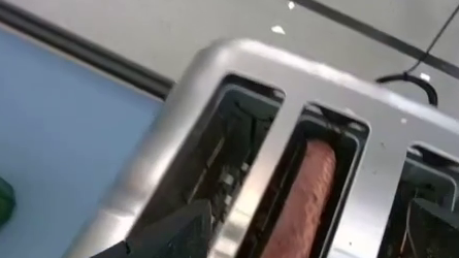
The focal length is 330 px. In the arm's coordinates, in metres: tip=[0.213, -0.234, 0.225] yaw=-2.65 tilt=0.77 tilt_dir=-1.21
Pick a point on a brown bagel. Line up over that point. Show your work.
Brown bagel: at (293, 229)
Going straight down, the gripper lands at: (288, 232)
Error right in the picture ≈ 0.003 m
Error up in the picture ≈ 0.001 m
Picture right, in the arm's axes = (cos(yaw), sin(yaw)) = (cos(-2.65), sin(-2.65)) = (-0.882, -0.472)
Picture up, in the arm's axes = (-sin(yaw), cos(yaw)) = (0.472, -0.882)
Move = error right × picture right + error up × picture up = 0.003 × (-0.882, -0.472) + 0.001 × (0.472, -0.882) = (-0.002, -0.002) m
Target = tip + move = (0.213, -0.234) + (-0.002, -0.002) = (0.211, -0.236) m
Length of the move = √((-0.002)² + (-0.002)²) = 0.003 m
Lined up already (within 0.02 m)? 0.003 < 0.02, so yes
